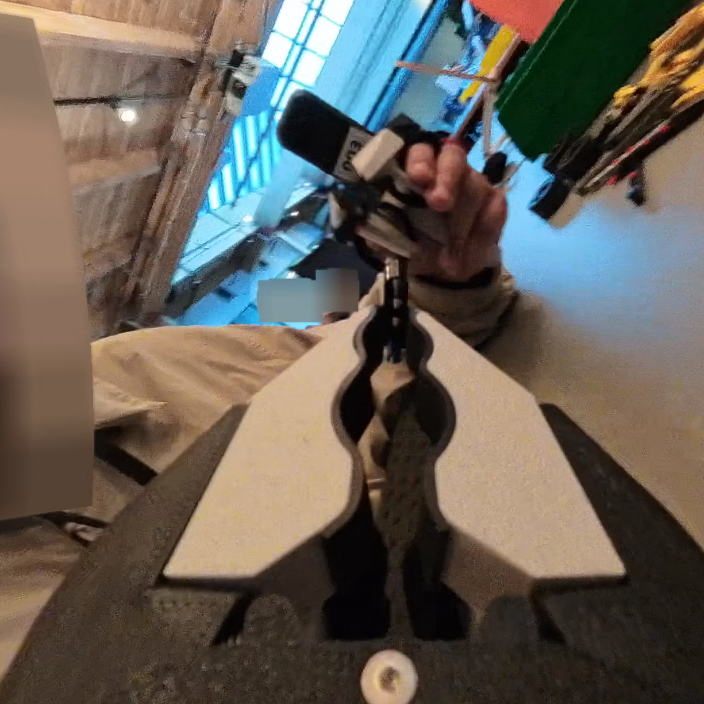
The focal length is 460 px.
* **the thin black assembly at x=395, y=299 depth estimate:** 141 mm
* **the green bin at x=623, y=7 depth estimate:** 478 mm
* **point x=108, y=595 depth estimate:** 65 mm
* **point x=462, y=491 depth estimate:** 74 mm
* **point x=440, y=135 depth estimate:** 322 mm
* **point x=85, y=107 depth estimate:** 4199 mm
